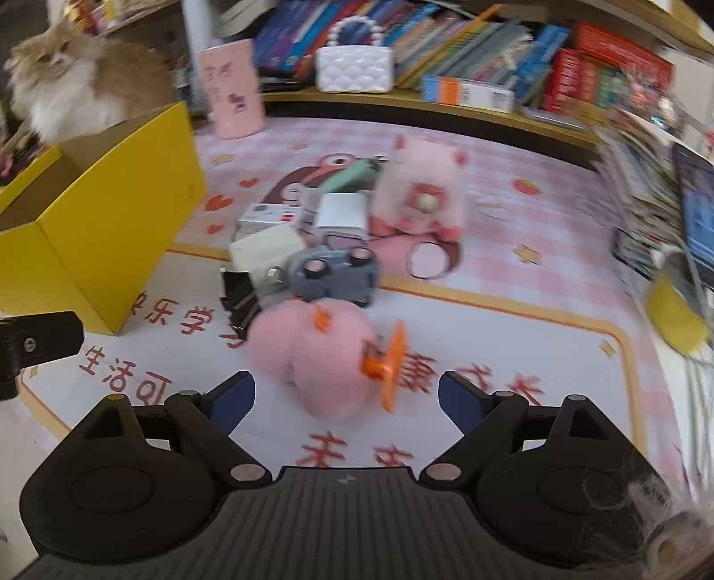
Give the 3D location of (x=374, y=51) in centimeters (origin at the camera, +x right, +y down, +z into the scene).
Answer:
(4.7, -39.6, 43.2)

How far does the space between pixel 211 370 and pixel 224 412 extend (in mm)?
117

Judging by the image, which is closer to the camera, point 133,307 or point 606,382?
point 606,382

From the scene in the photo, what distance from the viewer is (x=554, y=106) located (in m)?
0.423

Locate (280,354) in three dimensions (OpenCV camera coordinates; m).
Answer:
(-0.035, 0.031, 0.175)

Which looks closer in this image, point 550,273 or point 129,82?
point 550,273

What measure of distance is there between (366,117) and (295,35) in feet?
0.746

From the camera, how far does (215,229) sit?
0.308 metres

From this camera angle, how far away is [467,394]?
0.334 ft

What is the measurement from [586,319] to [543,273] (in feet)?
0.185

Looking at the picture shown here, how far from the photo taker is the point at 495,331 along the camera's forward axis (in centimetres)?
21.7

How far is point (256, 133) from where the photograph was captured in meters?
0.486

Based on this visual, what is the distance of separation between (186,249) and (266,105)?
1.407ft

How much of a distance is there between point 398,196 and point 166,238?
22.2cm

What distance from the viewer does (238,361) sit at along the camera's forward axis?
0.685 ft

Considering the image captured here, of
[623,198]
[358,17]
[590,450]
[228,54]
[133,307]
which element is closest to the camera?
[590,450]

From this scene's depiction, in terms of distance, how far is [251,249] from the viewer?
24.0cm

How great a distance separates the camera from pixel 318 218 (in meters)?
0.269

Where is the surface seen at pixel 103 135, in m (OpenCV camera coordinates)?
(-0.300, -0.200, 0.296)

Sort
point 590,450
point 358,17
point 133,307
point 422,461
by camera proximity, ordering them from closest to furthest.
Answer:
point 590,450 → point 422,461 → point 133,307 → point 358,17

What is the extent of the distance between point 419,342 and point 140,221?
0.816 feet

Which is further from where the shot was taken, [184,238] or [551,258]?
[184,238]

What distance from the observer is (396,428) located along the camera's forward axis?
177mm
